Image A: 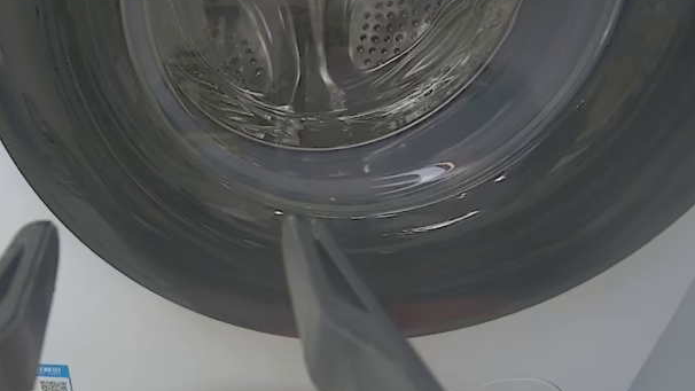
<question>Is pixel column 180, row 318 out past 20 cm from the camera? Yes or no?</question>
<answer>Yes</answer>
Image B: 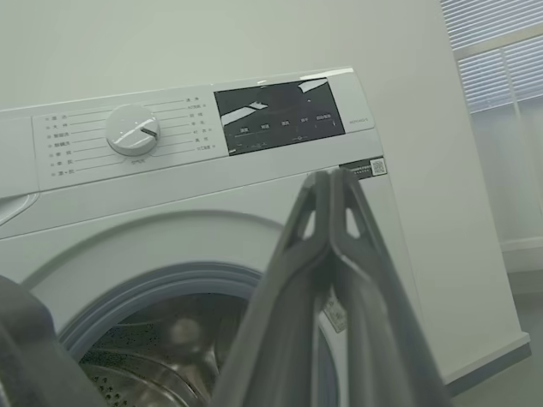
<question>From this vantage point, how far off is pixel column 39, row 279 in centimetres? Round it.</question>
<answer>Somewhere near 49 cm.</answer>
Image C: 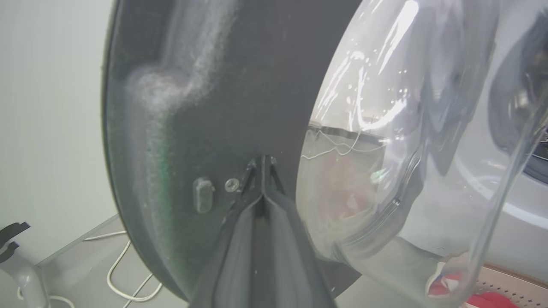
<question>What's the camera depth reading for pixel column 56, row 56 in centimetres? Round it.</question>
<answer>Pixel column 56, row 56 sits about 42 cm away.</answer>
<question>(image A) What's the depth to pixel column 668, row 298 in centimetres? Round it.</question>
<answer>Roughly 55 cm.</answer>
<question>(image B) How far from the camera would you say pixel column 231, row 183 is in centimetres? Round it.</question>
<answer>Roughly 51 cm.</answer>
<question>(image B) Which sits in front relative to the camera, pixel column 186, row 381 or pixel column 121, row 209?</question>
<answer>pixel column 121, row 209</answer>
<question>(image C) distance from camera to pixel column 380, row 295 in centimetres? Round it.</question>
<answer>Looks like 51 cm.</answer>
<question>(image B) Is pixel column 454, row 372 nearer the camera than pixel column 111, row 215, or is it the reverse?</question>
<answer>It looks like pixel column 111, row 215 is nearer.</answer>
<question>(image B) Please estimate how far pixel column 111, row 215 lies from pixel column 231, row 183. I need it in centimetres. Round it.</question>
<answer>Approximately 13 cm.</answer>
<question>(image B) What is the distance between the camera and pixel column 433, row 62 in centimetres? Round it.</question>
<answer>About 121 cm.</answer>
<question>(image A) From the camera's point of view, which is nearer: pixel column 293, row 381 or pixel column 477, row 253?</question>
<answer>Pixel column 477, row 253 is closer.</answer>
